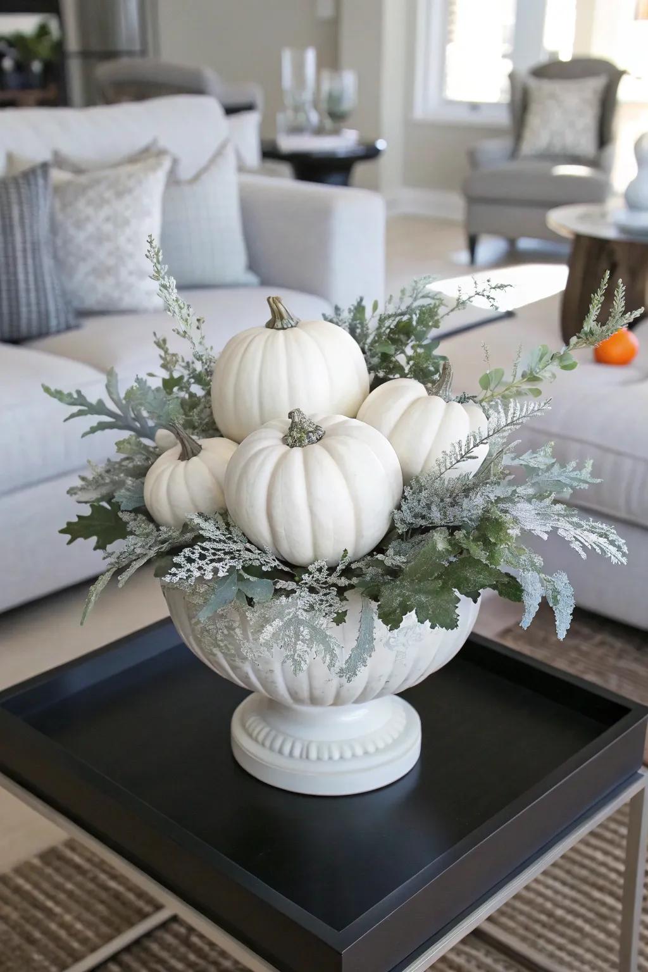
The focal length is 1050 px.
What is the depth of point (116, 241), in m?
2.512
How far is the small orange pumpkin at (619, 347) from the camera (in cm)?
223.0
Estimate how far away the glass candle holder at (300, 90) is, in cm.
496.9
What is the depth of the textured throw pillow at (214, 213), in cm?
275.2
